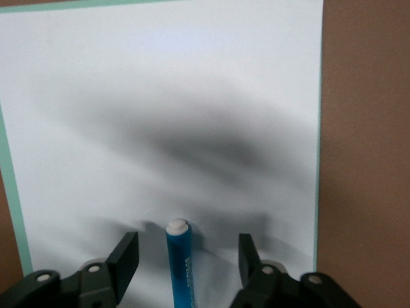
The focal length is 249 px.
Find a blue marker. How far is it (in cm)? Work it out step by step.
Position in the image: (181, 263)
Edge pixels: (169, 264), (191, 263)
Size in the image = sqrt((191 - 169)**2 + (264 - 263)**2) = 22 px
Actual size ~ 1.5 cm
Distance from the camera = focal length * actual size / size in the image = 249 * 1.5 / 22 = 17.0 cm
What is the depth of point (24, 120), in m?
0.169
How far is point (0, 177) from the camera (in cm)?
17.9
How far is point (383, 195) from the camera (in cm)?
16.5
